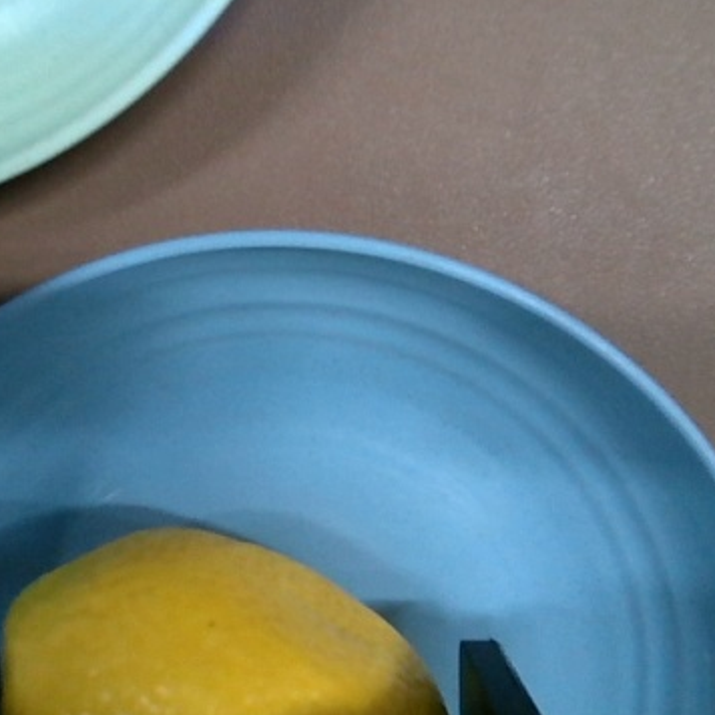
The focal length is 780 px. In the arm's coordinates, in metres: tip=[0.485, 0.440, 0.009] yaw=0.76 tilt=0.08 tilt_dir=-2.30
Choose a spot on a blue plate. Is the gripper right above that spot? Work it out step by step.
Blue plate: pixel (440, 408)
Going straight down, the gripper lands at: (233, 653)
Error right in the picture: about 0.042 m
Error up in the picture: about 0.053 m
Picture right, in the arm's axes = (cos(yaw), sin(yaw)) = (cos(0.76), sin(0.76)) = (0.725, 0.689)
Picture up, in the arm's axes = (-sin(yaw), cos(yaw)) = (-0.689, 0.725)
Move = error right * picture right + error up * picture up = 0.042 * (0.725, 0.689) + 0.053 * (-0.689, 0.725) = (-0.006, 0.067) m
New position = tip + move = (0.485, 0.440) + (-0.006, 0.067) = (0.479, 0.507) m
Length of the move = sqrt((-0.006)^2 + 0.067^2) = 0.067 m
Lined up (within 0.02 m)? 0.067 >= 0.02, so no
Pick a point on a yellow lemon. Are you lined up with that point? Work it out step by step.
Yellow lemon: pixel (231, 691)
Going straight down, the gripper lands at: (233, 653)
Error right in the picture: about 0.006 m
Error up in the picture: about 0.016 m (measured in the arm's xy plane; from this camera angle, the point appears below the landing spot)
Picture right, in the arm's axes = (cos(yaw), sin(yaw)) = (cos(0.76), sin(0.76)) = (0.725, 0.689)
Picture up, in the arm's axes = (-sin(yaw), cos(yaw)) = (-0.689, 0.725)
Move = error right * picture right + error up * picture up = 0.006 * (0.725, 0.689) + 0.016 * (-0.689, 0.725) = (-0.007, 0.016) m
New position = tip + move = (0.485, 0.440) + (-0.007, 0.016) = (0.478, 0.456) m
Length of the move = sqrt((-0.007)^2 + 0.016^2) = 0.017 m
Lined up (within 0.02 m)? 0.017 < 0.02, so yes
